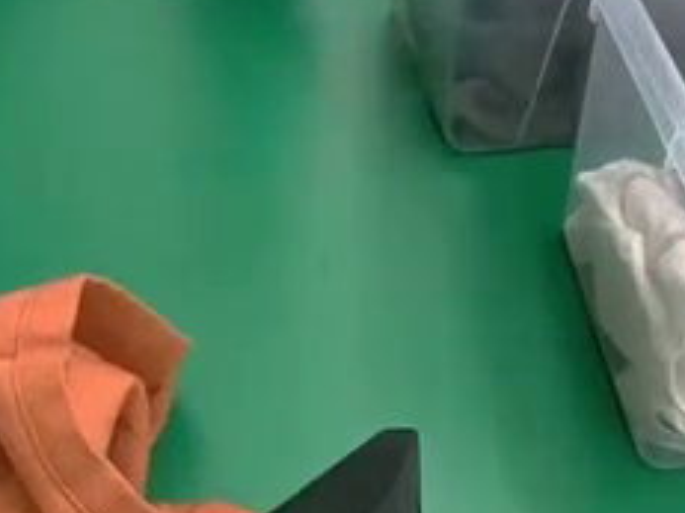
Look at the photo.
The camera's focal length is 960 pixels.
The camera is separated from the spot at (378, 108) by 20.4 inches.
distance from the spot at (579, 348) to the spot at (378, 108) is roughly 7.1 inches
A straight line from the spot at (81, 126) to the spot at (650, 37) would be 11.3 inches long.
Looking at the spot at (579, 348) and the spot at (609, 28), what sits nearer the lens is the spot at (609, 28).
